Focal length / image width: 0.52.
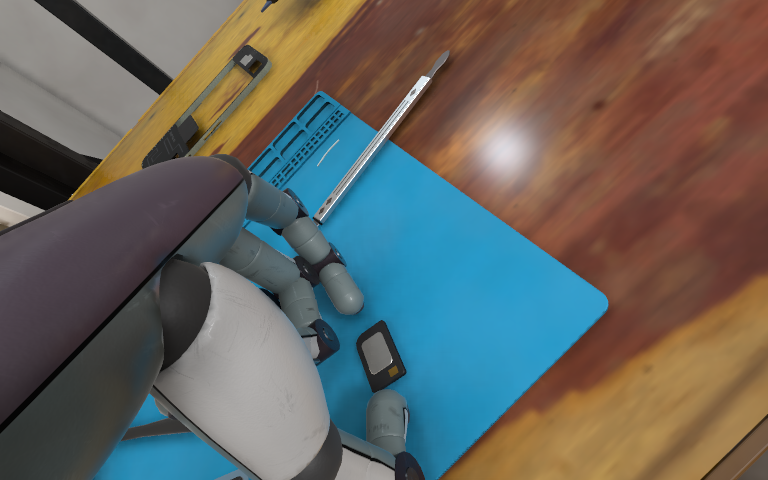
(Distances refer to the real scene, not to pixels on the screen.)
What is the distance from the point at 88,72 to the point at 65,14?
67.81 inches

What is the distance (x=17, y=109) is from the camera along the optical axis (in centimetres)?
162.1

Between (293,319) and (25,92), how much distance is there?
2.37m

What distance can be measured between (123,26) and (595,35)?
249.5 centimetres

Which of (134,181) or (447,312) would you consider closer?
(134,181)

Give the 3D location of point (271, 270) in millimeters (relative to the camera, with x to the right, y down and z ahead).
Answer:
(-44, 12, 160)

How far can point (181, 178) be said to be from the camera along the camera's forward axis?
0.318 feet

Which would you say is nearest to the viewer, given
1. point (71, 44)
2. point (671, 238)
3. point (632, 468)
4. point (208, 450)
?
point (632, 468)

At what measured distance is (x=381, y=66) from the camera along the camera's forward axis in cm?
28.1

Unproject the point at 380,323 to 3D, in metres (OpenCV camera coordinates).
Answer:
(-0.002, 0.037, 0.183)

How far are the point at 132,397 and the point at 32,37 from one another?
2.59 metres

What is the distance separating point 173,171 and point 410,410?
0.12 m

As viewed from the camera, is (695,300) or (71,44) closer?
(695,300)

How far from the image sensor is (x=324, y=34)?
348mm

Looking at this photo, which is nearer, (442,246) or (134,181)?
(134,181)

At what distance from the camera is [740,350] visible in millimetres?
119

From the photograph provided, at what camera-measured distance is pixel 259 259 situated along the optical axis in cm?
15.5

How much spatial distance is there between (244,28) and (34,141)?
0.37 metres

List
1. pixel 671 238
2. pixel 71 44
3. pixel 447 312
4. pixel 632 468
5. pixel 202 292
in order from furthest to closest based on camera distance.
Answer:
pixel 71 44
pixel 447 312
pixel 671 238
pixel 632 468
pixel 202 292

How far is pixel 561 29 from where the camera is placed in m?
0.21

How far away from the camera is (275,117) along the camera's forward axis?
1.078 feet

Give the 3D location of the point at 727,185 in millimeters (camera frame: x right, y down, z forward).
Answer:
(117, -19, 140)

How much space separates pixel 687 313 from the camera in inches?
5.10
